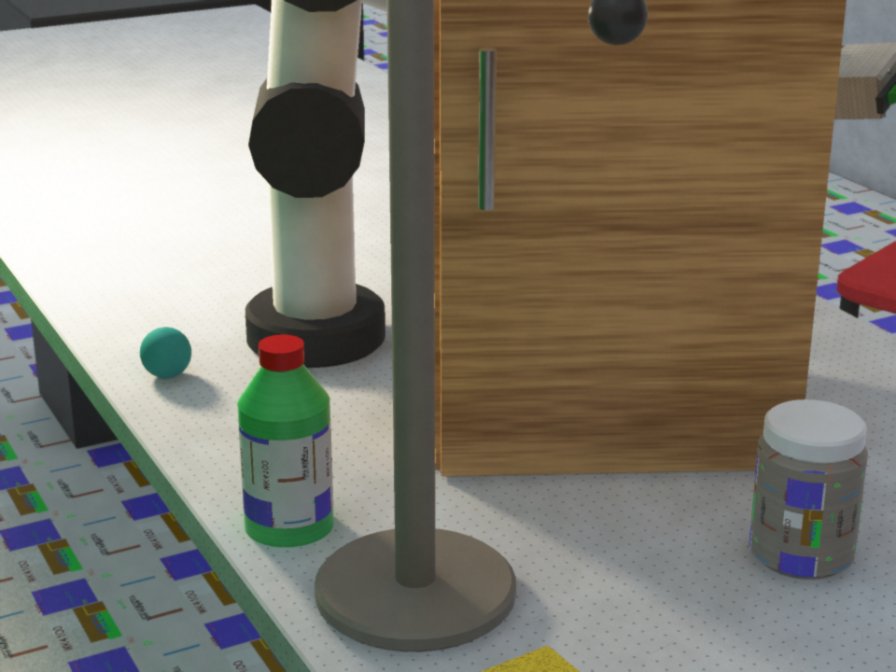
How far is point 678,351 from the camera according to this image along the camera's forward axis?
3.714 ft

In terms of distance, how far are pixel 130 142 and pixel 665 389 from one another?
993 millimetres

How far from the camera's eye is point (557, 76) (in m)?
1.047

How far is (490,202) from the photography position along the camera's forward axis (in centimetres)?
104.4

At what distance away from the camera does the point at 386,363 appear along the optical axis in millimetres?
1350

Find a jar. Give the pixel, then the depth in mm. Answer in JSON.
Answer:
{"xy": [808, 489], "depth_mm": 1012}

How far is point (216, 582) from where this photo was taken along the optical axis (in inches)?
94.19

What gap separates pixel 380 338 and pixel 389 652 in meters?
0.445

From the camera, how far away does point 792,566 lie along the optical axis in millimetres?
1037

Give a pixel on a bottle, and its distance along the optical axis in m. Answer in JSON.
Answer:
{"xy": [286, 449], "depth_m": 1.050}

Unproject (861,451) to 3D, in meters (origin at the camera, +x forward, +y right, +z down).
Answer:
(1.018, 0.264, 0.074)

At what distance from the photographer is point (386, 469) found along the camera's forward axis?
1.181 meters

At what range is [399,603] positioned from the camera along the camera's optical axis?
994 millimetres

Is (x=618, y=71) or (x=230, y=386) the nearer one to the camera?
(x=618, y=71)

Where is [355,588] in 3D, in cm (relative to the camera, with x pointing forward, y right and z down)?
(100.9, -5.9, 16.0)

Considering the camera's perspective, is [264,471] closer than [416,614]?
No

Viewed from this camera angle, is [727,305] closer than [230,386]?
Yes

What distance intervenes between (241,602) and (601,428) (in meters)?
0.289

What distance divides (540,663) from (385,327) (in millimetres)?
558
